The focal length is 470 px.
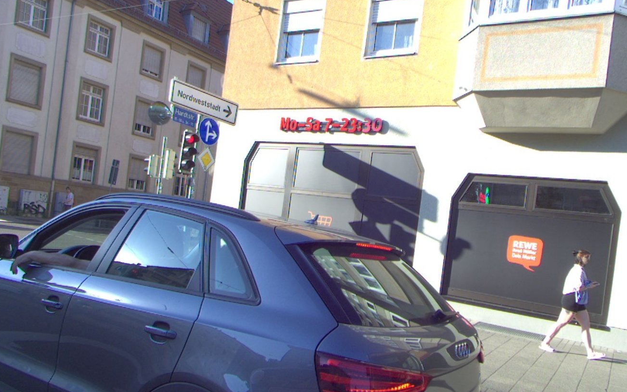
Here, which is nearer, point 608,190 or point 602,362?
point 602,362

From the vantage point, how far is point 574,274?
670 cm

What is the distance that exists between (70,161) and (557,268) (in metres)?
25.6

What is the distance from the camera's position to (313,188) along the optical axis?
11.3 m

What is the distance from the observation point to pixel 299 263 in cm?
212

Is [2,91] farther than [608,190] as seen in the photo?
Yes

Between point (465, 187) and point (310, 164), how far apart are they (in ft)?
12.5

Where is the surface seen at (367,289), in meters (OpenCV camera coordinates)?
(0.31, 0.51, 2.64)

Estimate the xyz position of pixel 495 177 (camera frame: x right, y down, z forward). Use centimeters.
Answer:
(352, -35, 896)

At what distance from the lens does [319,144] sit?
11.3m

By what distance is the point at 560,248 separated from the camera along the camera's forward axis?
8187 millimetres

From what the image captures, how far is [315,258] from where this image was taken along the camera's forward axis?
7.27 feet

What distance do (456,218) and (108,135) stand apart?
24249 millimetres

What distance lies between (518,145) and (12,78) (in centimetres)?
2472

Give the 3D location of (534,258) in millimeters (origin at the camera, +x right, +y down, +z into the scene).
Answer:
(4094, 1107, 8413)

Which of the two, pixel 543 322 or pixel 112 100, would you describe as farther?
pixel 112 100

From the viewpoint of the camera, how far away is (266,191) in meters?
12.1

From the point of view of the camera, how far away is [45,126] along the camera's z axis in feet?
84.3

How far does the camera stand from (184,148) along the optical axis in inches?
1283

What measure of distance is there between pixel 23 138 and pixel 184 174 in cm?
998

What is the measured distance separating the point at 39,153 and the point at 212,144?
18686mm

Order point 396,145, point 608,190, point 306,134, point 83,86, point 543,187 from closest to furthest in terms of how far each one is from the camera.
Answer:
point 608,190 → point 543,187 → point 396,145 → point 306,134 → point 83,86

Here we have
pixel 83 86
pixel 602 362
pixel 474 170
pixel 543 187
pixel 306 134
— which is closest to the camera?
pixel 602 362
